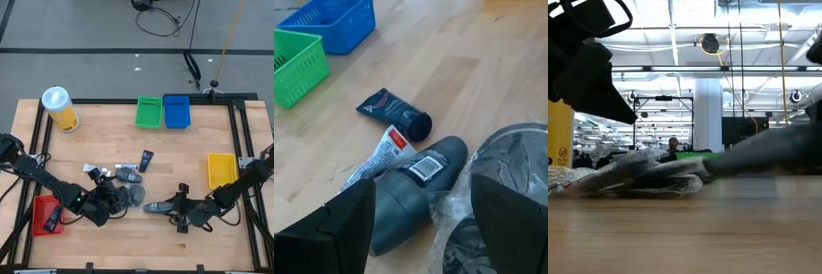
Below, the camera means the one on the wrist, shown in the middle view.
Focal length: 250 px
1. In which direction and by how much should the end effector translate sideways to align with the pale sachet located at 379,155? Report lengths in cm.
2.7cm to the left
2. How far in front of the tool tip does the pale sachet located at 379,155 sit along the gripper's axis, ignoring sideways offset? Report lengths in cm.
10.0cm
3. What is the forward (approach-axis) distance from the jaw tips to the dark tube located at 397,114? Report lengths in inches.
5.5in
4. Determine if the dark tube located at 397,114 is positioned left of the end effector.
yes
